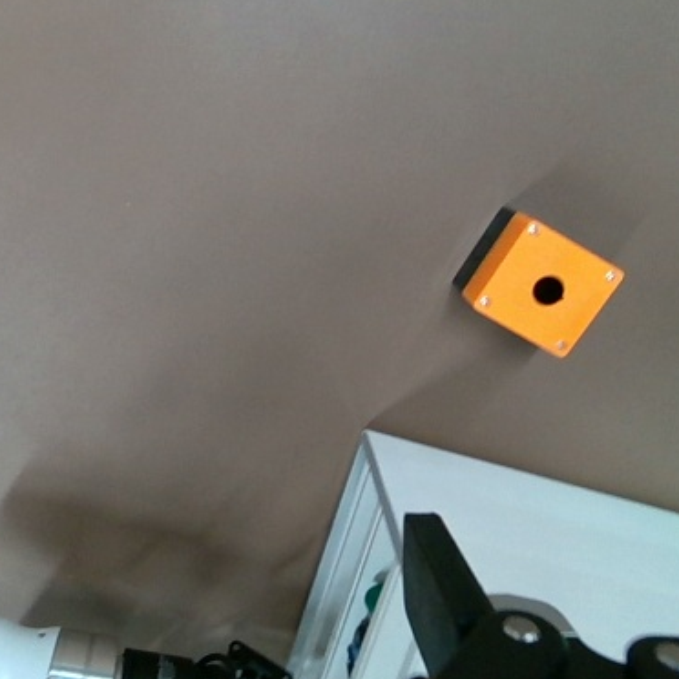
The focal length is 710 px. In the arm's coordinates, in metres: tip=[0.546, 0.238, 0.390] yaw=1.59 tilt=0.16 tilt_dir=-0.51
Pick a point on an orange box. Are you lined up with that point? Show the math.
Orange box: pixel (535, 282)
Spot straight below the gripper: (262, 221)
Offset right in the image ≈ 0.191 m
Offset up in the image ≈ -0.033 m
Image right, in the arm's axes = (cos(yaw), sin(yaw)) = (cos(1.59), sin(1.59)) = (-0.019, 1.000)
Image up, in the arm's axes = (-sin(yaw), cos(yaw)) = (-1.000, -0.019)
Move = offset right * image right + offset up * image up = 0.191 * (-0.019, 1.000) + (-0.033) * (-1.000, -0.019) = (0.029, 0.192) m
Goal = tip + move = (0.546, 0.238) + (0.029, 0.192) = (0.575, 0.430) m
Distance to move = sqrt(0.029^2 + 0.192^2) = 0.194 m
Lined up (within 0.02 m)? 0.194 >= 0.02, so no
